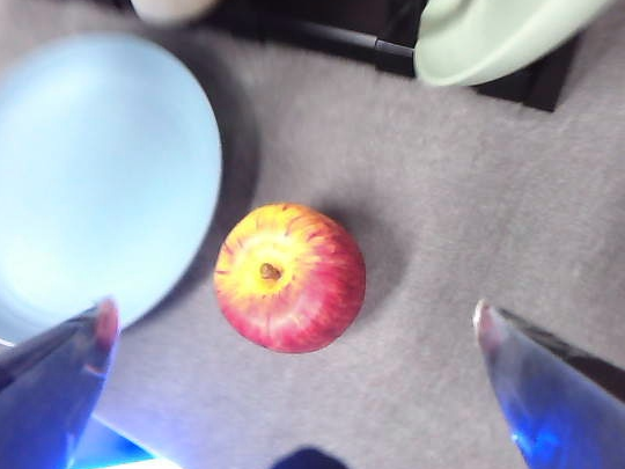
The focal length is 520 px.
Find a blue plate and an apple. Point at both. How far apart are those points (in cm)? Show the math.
Blue plate: pixel (72, 182), depth ≈ 34.2 cm
Apple: pixel (288, 278), depth ≈ 22.6 cm
Offset across the image ≈ 15.2 cm
Depth offset = 34.2 - 22.6 = 11.6 cm
Distance = sqrt(offset across the image^2 + depth offset^2) = sqrt(15.2^2 + 11.6^2) = 19.1 cm
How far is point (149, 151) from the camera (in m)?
0.33
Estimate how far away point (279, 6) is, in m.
0.33
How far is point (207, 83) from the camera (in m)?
0.34
